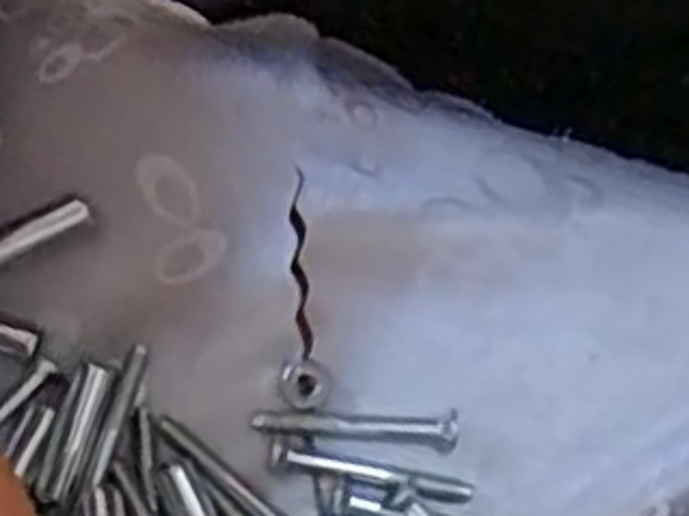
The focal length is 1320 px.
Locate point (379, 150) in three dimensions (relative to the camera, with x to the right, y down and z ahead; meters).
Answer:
(0.010, -0.031, 0.387)

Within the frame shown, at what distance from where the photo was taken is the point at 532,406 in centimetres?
37.3

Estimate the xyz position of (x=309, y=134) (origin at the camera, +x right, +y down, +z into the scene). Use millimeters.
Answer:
(-10, -36, 385)

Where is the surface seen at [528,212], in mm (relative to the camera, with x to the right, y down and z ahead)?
(52, -13, 383)

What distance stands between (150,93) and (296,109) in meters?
0.044

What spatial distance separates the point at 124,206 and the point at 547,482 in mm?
143

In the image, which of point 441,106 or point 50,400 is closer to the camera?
point 50,400

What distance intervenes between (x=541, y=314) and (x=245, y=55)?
11.7cm

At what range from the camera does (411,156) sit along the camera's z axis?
15.25 inches

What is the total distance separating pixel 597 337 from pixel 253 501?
0.354ft

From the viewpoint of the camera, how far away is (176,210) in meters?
0.379

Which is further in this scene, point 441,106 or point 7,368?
point 441,106

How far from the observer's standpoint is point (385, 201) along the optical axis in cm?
38.1

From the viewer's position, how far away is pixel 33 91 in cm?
38.3

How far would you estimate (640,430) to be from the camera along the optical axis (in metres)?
0.373

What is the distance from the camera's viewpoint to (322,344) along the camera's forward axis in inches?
14.57

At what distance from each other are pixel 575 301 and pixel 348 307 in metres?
0.065

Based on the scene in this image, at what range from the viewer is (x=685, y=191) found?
0.393 meters

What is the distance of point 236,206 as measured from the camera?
37.9 centimetres

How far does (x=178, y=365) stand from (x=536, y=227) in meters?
0.110
